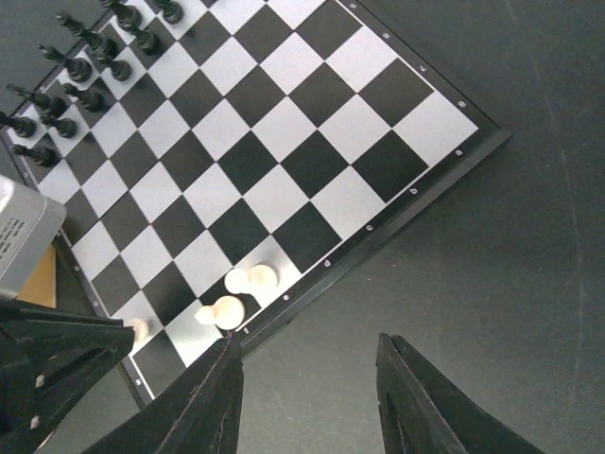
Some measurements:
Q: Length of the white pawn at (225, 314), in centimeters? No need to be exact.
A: 3 centimeters.
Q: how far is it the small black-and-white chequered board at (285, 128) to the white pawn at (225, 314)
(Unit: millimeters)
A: 120 millimeters.
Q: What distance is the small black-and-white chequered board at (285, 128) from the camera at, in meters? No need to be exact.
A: 0.23 meters.
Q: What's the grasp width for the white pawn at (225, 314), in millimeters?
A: 17 millimeters.
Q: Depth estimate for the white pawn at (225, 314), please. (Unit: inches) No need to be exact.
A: 9 inches.
